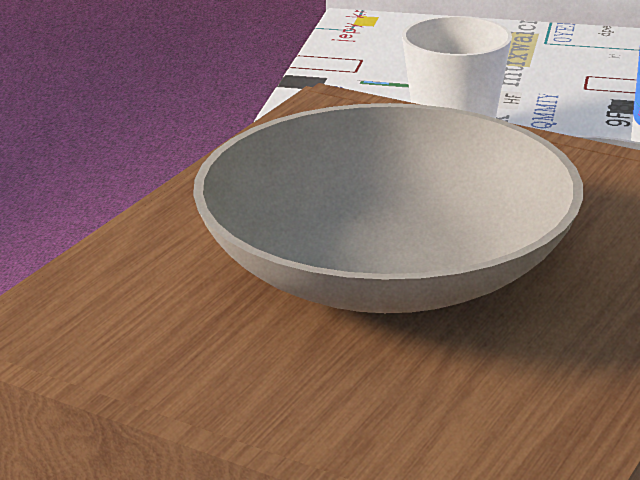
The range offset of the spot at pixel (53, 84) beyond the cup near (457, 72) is 226 cm.
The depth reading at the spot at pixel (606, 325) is 44 cm.
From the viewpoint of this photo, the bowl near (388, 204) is 50 cm away.
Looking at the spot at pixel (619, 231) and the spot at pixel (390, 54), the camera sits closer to the spot at pixel (619, 231).
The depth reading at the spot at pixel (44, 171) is 301 cm.
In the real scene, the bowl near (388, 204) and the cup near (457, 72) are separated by 66 cm, point to point.
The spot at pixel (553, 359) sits 42 cm from the camera.
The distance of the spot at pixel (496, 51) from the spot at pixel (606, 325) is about 73 cm.
